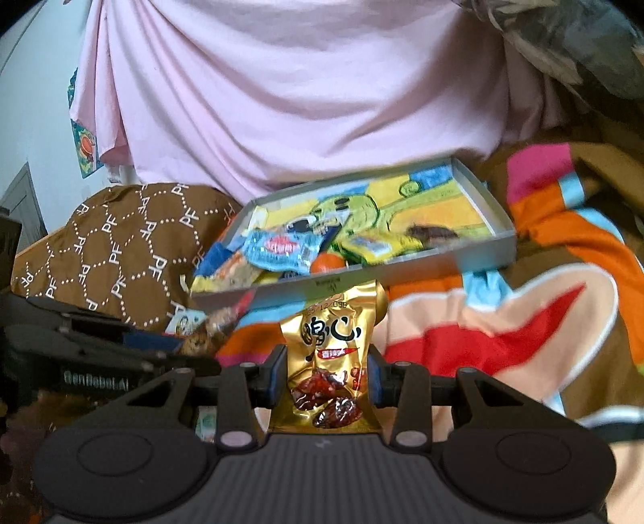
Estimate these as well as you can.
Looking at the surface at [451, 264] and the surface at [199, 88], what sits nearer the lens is the surface at [451, 264].
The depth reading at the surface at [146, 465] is four centimetres.
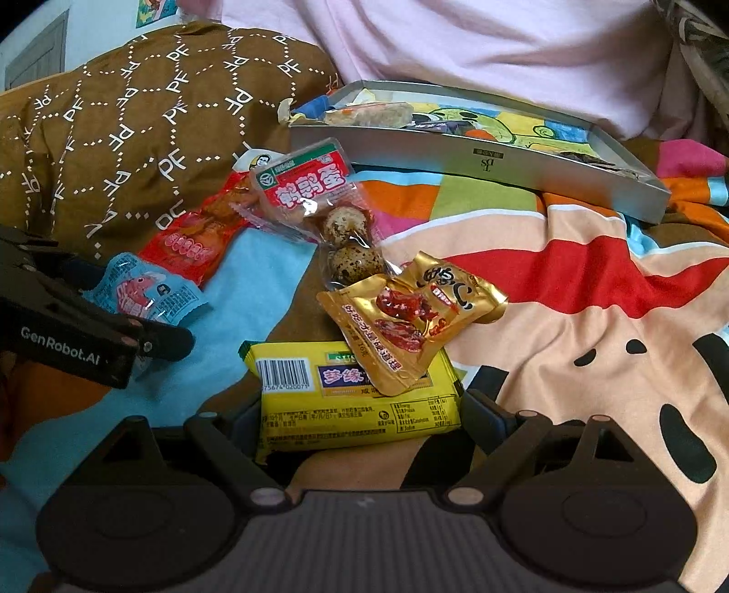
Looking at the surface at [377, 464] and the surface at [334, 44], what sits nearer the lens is the surface at [377, 464].
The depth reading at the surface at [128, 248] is twenty-one centimetres.
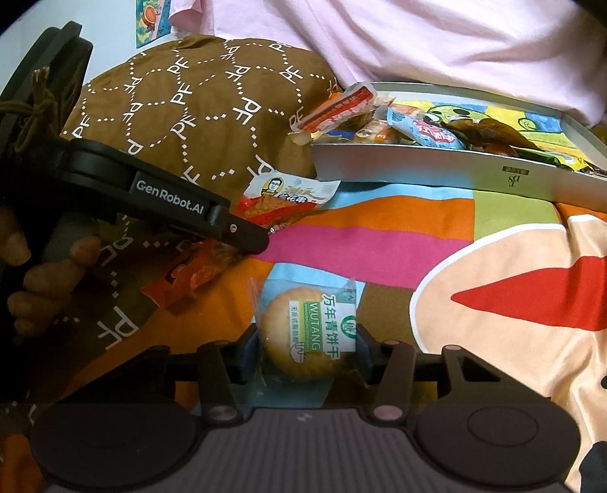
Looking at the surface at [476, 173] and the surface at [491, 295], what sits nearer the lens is the surface at [491, 295].
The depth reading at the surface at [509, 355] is thirteen centimetres.
